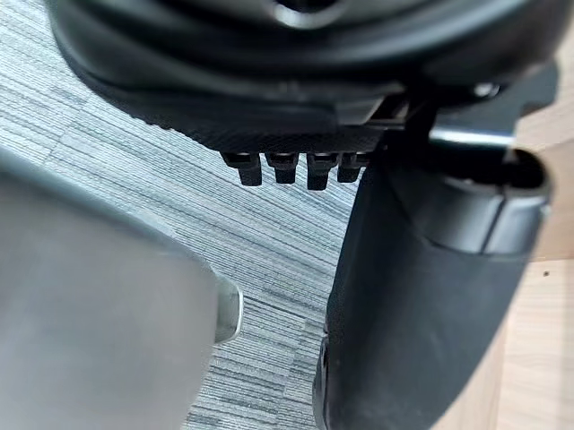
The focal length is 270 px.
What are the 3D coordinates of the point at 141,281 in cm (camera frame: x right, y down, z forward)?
(-5.9, 2.0, 10.0)

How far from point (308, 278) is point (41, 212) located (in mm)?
451

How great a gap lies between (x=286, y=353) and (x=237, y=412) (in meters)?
0.12

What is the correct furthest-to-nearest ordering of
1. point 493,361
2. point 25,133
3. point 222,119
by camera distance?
point 493,361
point 25,133
point 222,119

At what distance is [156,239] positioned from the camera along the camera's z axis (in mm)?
108

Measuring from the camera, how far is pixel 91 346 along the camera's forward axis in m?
0.09

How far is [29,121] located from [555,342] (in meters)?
0.95

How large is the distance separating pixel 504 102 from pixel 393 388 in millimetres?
59

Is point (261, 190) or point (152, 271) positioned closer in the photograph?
point (152, 271)

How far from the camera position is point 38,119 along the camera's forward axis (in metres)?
0.39

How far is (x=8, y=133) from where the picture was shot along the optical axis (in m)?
0.37

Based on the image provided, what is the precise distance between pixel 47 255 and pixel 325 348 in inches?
3.47

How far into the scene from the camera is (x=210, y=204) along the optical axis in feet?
1.52

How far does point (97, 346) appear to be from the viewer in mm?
88

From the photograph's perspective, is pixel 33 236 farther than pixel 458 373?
Yes

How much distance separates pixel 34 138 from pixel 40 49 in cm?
15.2

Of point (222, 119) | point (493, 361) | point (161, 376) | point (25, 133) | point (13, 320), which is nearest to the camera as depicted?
point (222, 119)

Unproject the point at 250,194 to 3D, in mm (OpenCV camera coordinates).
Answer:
(-91, -61, 495)

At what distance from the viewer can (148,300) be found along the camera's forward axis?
0.10 m

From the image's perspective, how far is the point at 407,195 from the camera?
0.04m

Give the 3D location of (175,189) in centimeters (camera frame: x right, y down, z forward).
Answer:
(-20.8, -6.3, 44.5)

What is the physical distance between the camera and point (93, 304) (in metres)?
0.09

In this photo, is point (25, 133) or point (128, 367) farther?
point (25, 133)
